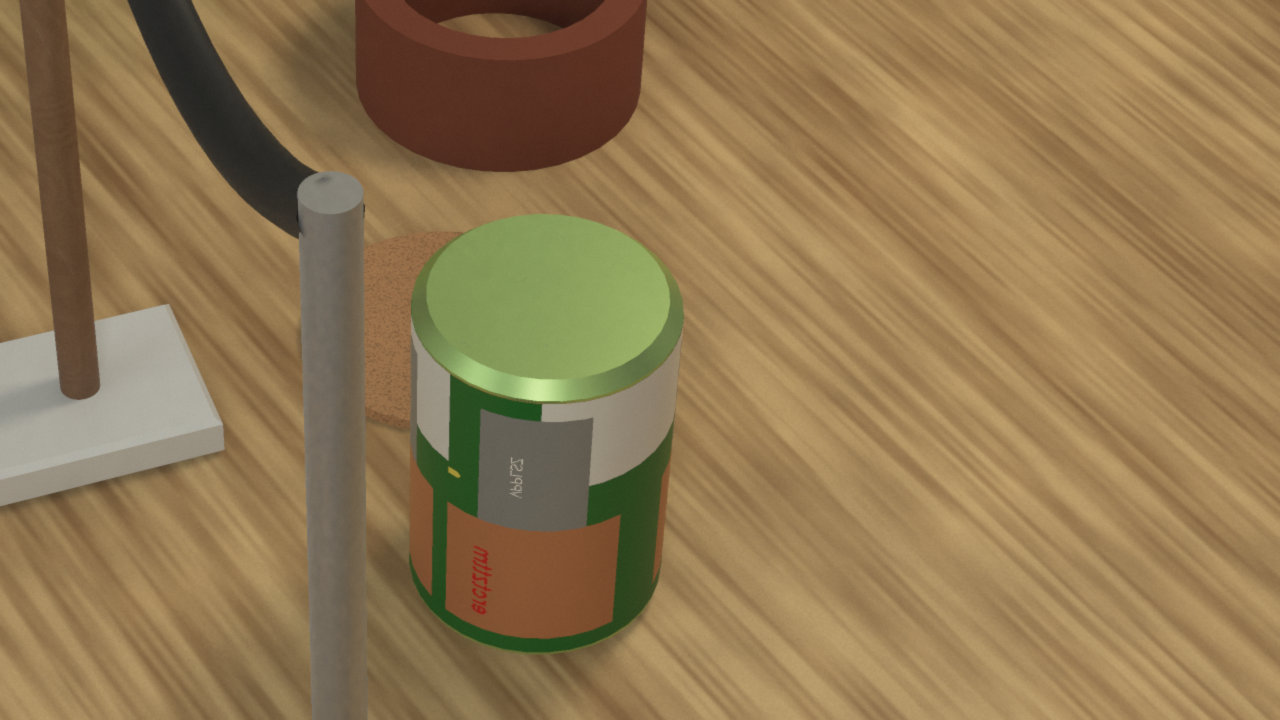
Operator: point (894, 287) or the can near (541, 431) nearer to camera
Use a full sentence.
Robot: Weighing point (894, 287) against the can near (541, 431) for camera distance, the nearer is the can near (541, 431).
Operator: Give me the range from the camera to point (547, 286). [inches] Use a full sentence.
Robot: The z-distance from the camera to point (547, 286) is 32.2 inches.
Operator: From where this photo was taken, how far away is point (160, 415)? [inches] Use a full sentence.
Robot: Measured from the camera, point (160, 415) is 35.7 inches away.
